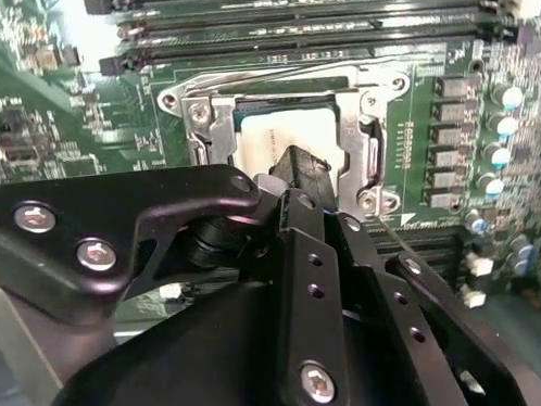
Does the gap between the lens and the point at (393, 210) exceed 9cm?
yes
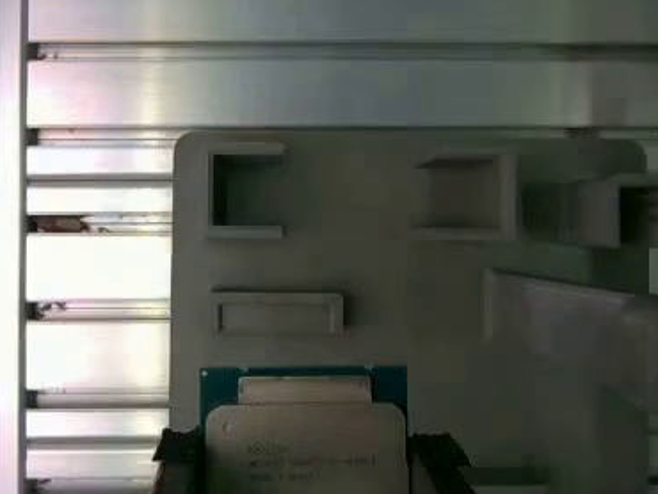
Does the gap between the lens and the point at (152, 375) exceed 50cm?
no
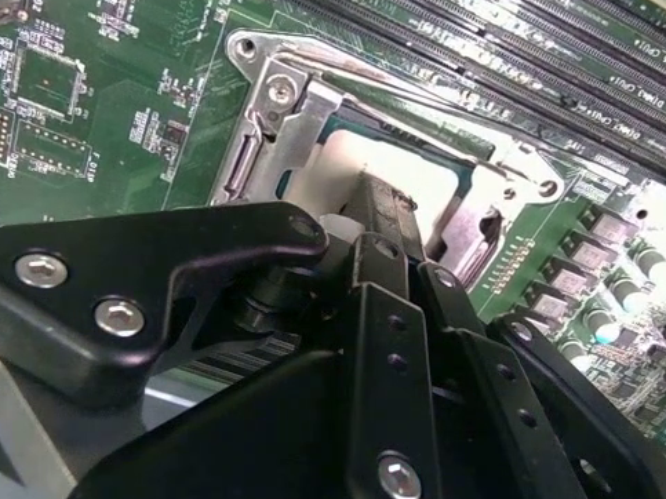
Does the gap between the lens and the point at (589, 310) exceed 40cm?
no
